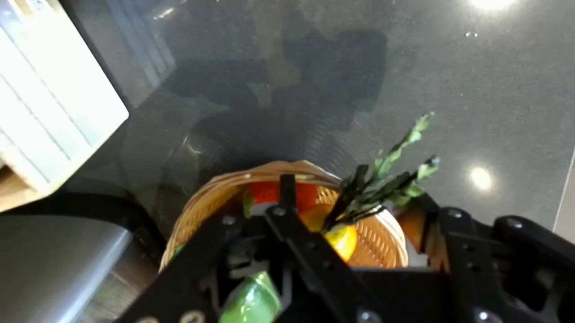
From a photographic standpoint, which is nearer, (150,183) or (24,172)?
(24,172)

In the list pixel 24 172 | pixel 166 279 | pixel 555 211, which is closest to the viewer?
pixel 166 279

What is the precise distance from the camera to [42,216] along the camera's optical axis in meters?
0.253

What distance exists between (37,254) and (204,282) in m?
0.204

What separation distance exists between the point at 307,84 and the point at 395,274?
0.140 m

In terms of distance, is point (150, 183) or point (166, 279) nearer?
point (166, 279)

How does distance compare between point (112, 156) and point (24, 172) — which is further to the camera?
point (112, 156)

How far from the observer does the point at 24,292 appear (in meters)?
0.203

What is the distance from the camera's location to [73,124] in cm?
18.9

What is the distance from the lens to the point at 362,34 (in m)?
0.185

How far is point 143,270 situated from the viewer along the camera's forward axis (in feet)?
0.912

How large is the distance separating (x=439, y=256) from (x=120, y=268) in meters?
0.226

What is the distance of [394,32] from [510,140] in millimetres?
106

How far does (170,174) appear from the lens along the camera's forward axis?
0.891 feet

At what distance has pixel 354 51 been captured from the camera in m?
0.191

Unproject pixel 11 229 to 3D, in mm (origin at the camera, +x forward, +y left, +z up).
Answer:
(243, 204, -50)

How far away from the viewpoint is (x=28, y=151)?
160 millimetres

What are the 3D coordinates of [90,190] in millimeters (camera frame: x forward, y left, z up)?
(295, 177, -26)

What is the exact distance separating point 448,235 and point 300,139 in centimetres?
14.2

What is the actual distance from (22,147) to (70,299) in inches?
4.07

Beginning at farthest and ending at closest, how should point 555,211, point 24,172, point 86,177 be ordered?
1. point 86,177
2. point 555,211
3. point 24,172

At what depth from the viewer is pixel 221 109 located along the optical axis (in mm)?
227

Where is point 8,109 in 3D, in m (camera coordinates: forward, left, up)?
(0.155, 0.132, 0.025)
